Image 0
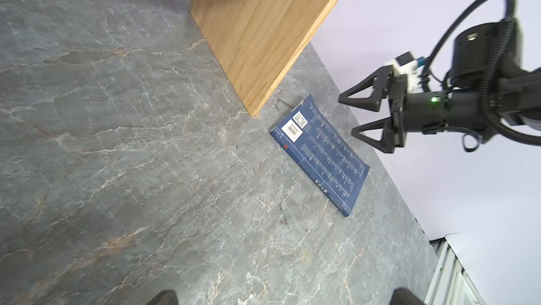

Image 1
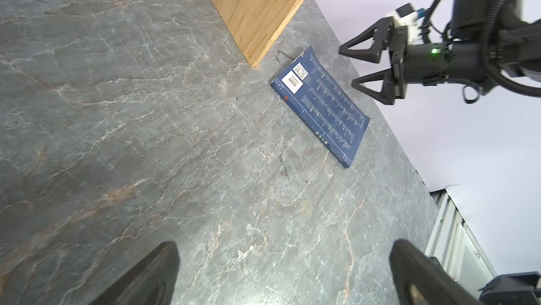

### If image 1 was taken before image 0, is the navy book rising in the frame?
no

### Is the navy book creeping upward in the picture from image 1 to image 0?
no

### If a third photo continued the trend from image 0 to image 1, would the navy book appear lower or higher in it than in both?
higher

